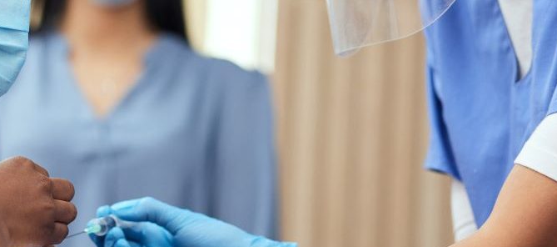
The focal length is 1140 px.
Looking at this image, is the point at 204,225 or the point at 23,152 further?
the point at 23,152

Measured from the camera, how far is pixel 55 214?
114 cm

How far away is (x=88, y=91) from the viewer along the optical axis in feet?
7.33

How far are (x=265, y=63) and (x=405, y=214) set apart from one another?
61 centimetres

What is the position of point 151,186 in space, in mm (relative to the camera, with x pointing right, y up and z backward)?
(-236, -117, -2110)

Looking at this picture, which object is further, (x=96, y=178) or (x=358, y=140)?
(x=358, y=140)

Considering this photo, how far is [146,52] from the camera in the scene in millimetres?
2316

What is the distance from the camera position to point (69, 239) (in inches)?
83.5

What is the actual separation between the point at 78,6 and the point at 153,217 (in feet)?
3.36

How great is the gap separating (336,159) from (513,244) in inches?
84.2

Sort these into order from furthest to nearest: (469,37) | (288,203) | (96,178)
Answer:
(288,203) → (96,178) → (469,37)

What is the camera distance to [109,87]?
225 centimetres

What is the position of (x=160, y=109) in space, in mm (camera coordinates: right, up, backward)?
(-229, 27, -2207)

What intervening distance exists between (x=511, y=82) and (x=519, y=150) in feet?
0.32

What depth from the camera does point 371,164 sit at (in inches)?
131

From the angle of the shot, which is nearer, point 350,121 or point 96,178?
point 96,178

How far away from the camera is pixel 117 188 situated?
2.11m

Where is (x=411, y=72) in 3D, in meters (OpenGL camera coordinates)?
(0.39, 0.15, -3.41)

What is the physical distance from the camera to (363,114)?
3354 millimetres

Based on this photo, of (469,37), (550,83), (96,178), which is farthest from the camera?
(96,178)

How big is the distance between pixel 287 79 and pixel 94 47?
1.03 m

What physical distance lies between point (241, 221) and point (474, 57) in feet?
2.22

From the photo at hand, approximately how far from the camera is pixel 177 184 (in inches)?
83.5
